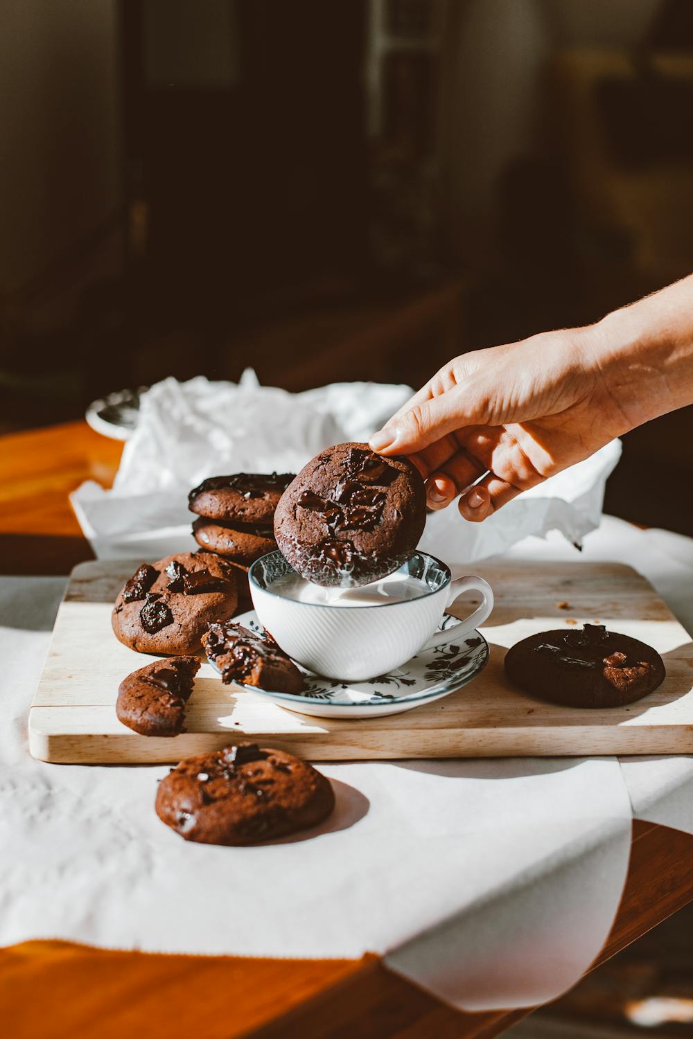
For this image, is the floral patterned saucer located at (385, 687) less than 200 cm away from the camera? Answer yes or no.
Yes
